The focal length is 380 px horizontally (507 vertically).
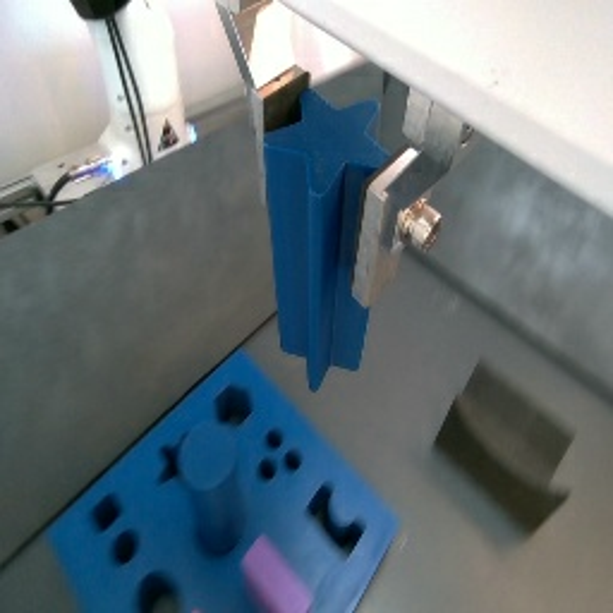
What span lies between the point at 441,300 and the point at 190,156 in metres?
0.41

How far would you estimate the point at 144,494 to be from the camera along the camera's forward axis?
0.35 meters

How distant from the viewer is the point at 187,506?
1.152 ft

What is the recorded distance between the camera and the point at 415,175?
102 mm

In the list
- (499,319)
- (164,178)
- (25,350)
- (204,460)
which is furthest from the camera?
(499,319)

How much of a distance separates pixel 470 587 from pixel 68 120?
0.97 meters

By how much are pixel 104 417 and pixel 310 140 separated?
1.259ft

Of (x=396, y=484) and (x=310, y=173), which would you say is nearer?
(x=310, y=173)

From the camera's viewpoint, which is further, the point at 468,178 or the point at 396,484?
the point at 468,178

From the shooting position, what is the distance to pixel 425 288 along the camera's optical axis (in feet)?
2.00

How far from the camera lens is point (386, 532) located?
0.35 metres

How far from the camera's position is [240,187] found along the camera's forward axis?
1.717 feet

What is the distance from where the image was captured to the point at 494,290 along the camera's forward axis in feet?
1.91

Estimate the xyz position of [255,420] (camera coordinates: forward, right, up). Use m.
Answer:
(0.404, -0.048, -0.090)

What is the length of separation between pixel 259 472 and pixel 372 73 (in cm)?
57.6

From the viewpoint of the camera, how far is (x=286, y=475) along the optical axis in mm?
373

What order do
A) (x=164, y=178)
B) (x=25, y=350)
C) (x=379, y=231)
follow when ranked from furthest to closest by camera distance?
(x=164, y=178) > (x=25, y=350) > (x=379, y=231)

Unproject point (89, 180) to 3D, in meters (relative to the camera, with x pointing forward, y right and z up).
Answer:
(0.627, -0.353, 0.163)

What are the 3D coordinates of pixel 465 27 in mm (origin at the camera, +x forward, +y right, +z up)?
(70, 32, 40)

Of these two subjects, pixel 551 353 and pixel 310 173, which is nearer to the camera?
pixel 310 173

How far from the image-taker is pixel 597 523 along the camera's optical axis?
417mm

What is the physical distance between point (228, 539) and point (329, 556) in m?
0.09

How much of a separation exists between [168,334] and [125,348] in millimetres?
51
